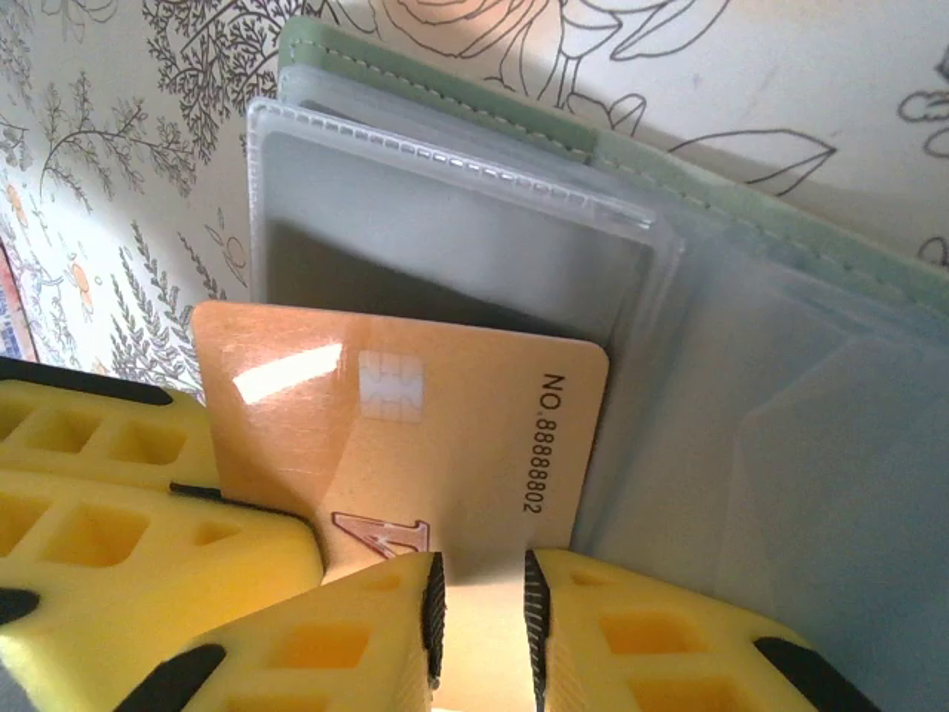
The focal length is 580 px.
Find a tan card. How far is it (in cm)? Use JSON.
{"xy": [417, 436], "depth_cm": 8.2}
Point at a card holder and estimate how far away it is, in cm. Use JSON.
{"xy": [765, 475], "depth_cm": 6.7}
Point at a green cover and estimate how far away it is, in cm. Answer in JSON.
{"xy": [798, 241], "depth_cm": 6.0}
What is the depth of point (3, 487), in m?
0.08
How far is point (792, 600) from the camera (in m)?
0.07
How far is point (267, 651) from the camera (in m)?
0.06
